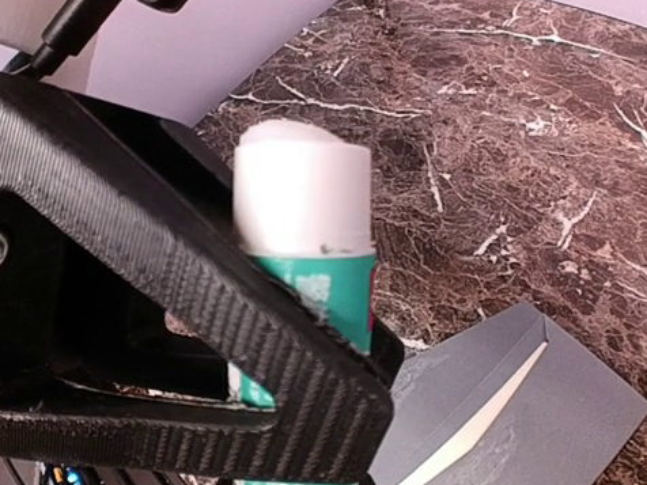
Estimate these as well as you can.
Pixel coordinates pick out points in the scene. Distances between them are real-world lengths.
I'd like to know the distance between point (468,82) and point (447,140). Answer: About 9.5 centimetres.
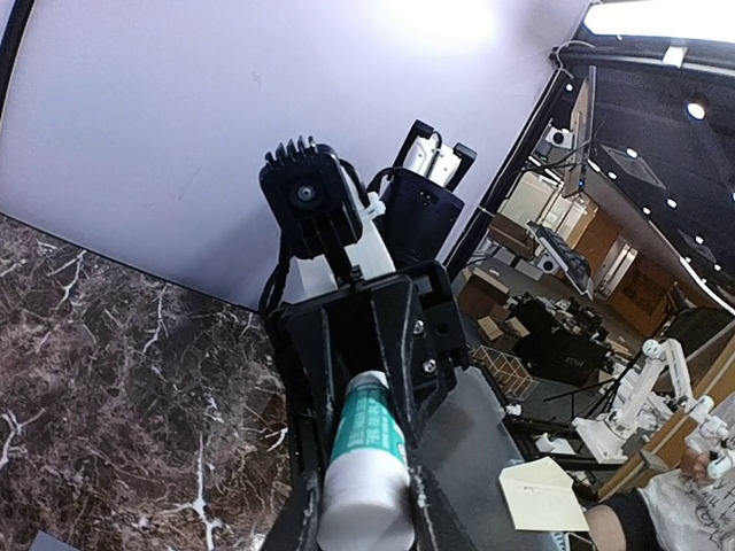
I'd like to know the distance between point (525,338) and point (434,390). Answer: About 359.6 centimetres.
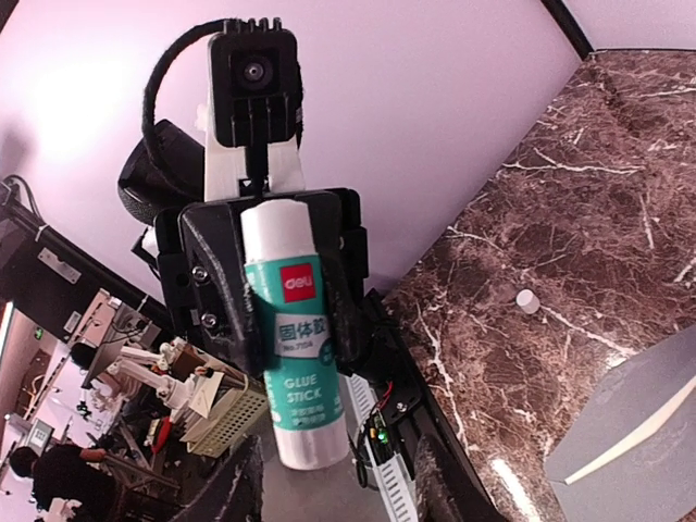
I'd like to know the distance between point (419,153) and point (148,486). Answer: About 344.8 centimetres.
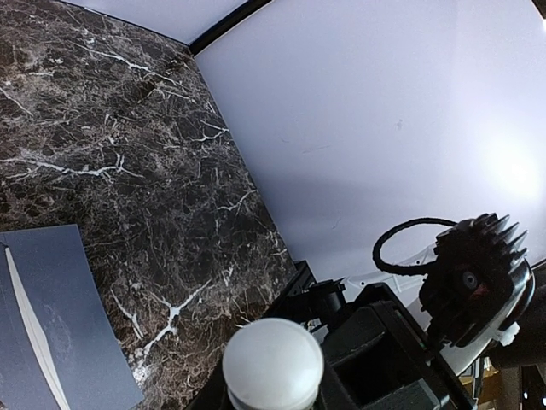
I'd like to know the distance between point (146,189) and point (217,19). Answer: About 61.5 centimetres.
